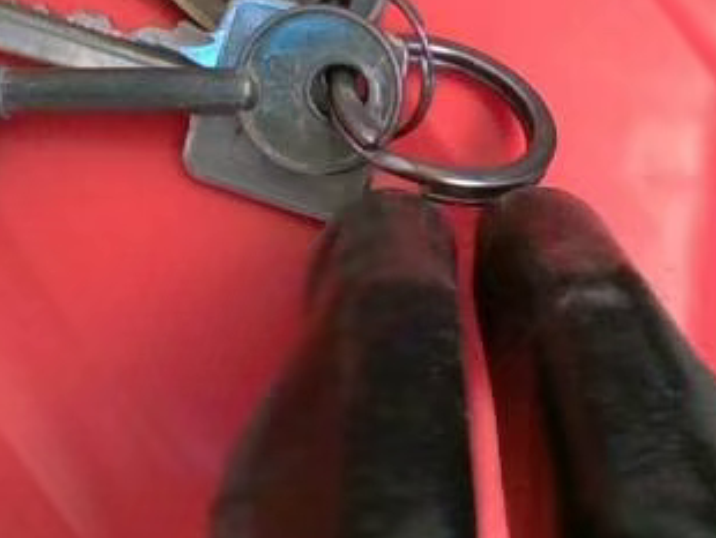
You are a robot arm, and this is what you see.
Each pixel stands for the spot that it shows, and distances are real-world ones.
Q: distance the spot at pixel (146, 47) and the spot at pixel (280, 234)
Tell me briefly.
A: roughly 26 mm
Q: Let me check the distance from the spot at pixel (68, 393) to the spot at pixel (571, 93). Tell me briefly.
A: Estimated: 75 mm.
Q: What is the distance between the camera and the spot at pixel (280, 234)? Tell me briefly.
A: Approximately 110 mm.
